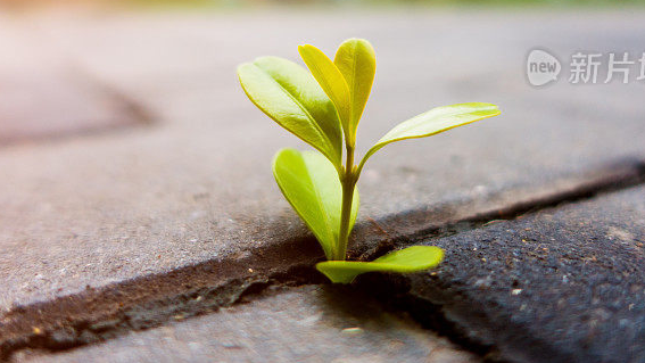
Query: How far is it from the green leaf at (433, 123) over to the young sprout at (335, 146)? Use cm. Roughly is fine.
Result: About 2 cm.
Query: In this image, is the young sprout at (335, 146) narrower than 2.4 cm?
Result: No
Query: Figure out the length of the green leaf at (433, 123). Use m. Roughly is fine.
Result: Somewhere around 0.03 m.
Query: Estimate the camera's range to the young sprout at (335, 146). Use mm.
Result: About 171 mm.
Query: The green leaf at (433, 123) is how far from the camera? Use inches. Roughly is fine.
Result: Estimated at 6 in.
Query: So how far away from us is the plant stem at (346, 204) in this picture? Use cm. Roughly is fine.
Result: I'd estimate 17 cm.
